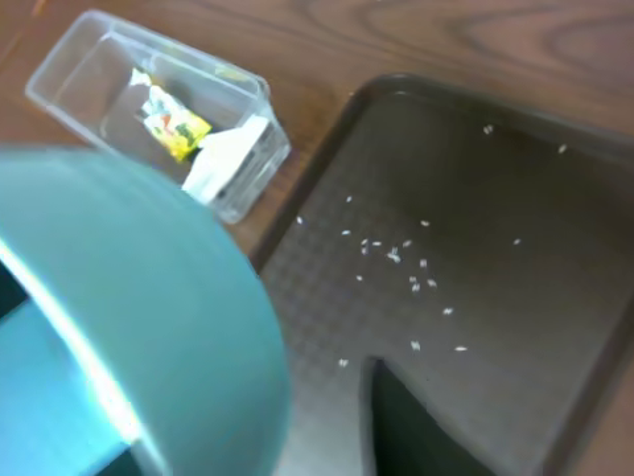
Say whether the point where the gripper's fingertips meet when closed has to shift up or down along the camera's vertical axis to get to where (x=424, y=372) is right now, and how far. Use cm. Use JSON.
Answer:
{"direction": "down", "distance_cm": 7.3}

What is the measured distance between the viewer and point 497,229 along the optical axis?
14.49 inches

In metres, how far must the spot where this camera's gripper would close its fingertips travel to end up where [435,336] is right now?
0.283

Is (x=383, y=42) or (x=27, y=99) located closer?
(x=383, y=42)

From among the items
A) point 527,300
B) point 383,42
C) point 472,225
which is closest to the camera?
point 527,300

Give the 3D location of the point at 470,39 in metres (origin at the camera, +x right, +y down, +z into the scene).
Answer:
(0.156, -0.202, 0.441)

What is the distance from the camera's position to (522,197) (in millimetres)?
370

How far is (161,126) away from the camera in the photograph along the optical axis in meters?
0.508

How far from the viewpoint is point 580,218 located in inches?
13.83

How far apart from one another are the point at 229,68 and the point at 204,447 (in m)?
0.378

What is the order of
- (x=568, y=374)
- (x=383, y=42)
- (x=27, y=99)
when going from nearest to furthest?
(x=568, y=374) → (x=383, y=42) → (x=27, y=99)

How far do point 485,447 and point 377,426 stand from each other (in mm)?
293

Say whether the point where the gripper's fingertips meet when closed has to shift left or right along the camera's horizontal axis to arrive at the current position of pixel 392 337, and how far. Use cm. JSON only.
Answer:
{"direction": "right", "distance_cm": 6.8}

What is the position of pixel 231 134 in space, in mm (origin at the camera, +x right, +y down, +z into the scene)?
(-91, -111, 455)

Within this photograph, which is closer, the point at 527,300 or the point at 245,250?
the point at 527,300

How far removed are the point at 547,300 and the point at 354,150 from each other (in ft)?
0.716

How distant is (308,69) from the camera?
1.613 feet

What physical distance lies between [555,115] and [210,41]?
1.376 ft

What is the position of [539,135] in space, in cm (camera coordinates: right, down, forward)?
(19.5, -9.0, 38.3)

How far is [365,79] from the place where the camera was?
46.3 centimetres

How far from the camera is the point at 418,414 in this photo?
6.9 cm

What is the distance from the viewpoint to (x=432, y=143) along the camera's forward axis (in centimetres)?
41.1

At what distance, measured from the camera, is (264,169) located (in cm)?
43.1

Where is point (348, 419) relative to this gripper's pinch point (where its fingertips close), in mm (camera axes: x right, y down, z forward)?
(30, 114, 258)

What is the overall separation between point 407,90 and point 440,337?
24.6 centimetres

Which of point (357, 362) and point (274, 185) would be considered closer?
point (357, 362)

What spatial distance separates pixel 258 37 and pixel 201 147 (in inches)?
6.63
